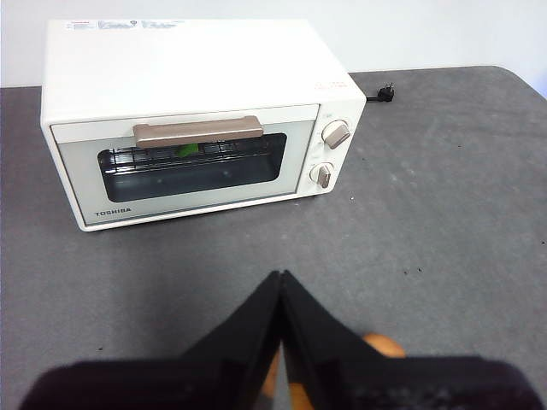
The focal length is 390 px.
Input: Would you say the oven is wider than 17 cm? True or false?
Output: True.
